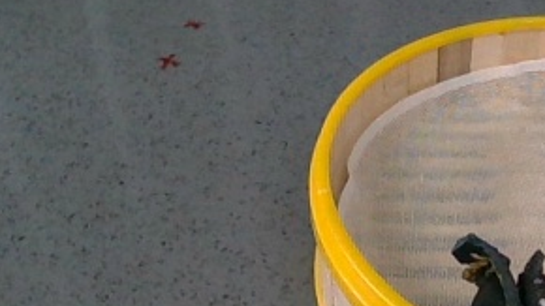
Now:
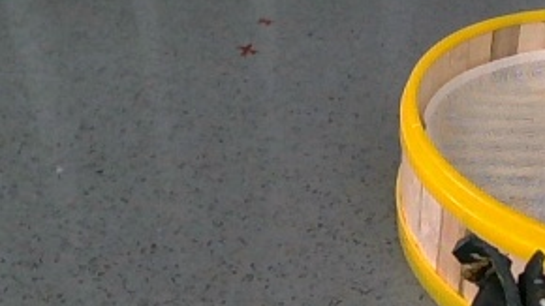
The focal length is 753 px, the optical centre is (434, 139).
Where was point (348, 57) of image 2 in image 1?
[284, 68]
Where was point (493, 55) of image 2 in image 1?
[440, 76]
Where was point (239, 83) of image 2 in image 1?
[153, 105]
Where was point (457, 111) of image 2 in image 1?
[394, 148]
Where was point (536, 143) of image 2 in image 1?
[487, 189]
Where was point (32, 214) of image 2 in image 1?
out of view
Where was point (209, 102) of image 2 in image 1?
[115, 130]
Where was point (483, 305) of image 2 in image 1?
on the gripper
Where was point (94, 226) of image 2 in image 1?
out of view
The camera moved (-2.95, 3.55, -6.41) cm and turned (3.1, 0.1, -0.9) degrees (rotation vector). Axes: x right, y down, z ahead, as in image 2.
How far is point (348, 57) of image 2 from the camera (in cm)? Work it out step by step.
In image 1: (284, 68)
Lens distortion: small
Corrected for the turn = (284, 68) rotated by (-3.1, -0.1, 0.9) degrees = (284, 107)
Disparity in x = 284 - 348 = -64 px
Pixels from centre = 284 - 434 = -150 px
Depth = (focal length * move right - pixels from centre * move ahead) / disparity = (753 * (-2.95) - (-150) * (-6.41)) / (-64) = (-2221.35 - 961.5) / (-64) = -3182.85 / (-64) = 49.7 cm
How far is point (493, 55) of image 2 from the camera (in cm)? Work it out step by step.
In image 1: (440, 76)
Lens distortion: small
Corrected for the turn = (440, 76) rotated by (-3.1, -0.1, 0.9) degrees = (439, 117)
Disparity in y = 117 - 55 = 62 px
Pixels from centre = 117 - 139 = -22 px
Depth = (focal length * move down - pixels from centre * move ahead) / disparity = (753 * 3.55 - (-22) * (-6.41)) / 62 = (2673.15 - 141.02) / 62 = 2532.13 / 62 = 40.8 cm
